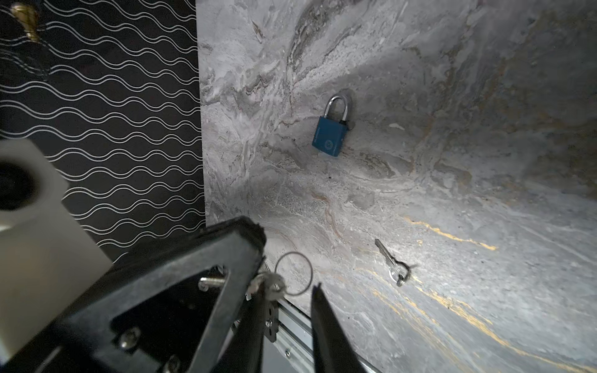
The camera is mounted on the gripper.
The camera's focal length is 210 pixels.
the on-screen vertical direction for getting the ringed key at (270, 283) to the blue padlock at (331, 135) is up
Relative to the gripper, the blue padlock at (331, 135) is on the right.
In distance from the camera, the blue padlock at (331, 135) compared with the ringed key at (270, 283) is farther.
